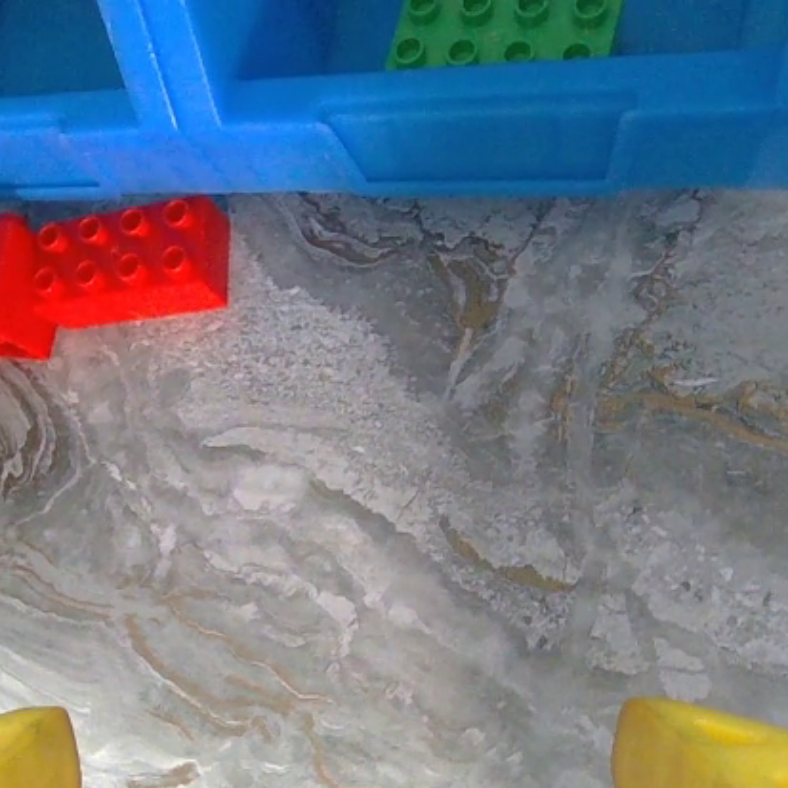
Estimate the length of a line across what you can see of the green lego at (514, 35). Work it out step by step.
Physical size ≈ 6.2 cm
Endpoints: (395, 35), (613, 35)
Apparent size = 613 - 395 = 218 px
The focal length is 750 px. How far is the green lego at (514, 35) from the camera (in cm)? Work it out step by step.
Depth = focal length × physical size / apparent size = 750 × 6.2 / 218 = 21.3 cm
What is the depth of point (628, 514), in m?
0.197
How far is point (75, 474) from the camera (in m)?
0.253
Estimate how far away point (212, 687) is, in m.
0.222
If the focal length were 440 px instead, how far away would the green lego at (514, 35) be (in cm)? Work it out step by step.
Depth = focal length × physical size / apparent size = 440 × 6.2 / 218 = 12.5 cm
